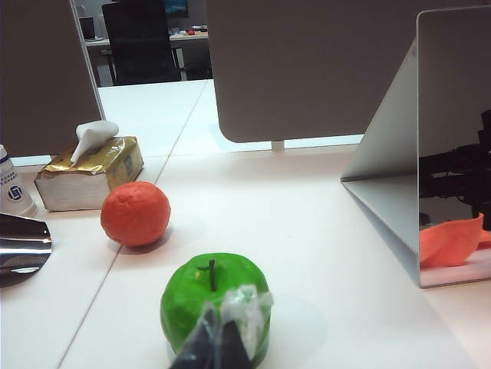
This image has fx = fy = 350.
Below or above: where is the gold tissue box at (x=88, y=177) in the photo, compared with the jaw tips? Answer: Above
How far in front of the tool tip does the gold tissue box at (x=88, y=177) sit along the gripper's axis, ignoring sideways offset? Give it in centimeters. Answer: 34.4 cm
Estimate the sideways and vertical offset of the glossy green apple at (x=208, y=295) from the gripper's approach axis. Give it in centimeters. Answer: Left 2.1 cm; down 10.1 cm
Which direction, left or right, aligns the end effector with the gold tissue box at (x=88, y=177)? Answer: Left
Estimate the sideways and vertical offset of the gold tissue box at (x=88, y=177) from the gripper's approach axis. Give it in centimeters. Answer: Left 21.1 cm; down 13.6 cm
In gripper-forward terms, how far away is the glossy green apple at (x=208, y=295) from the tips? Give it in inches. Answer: 4.2 in
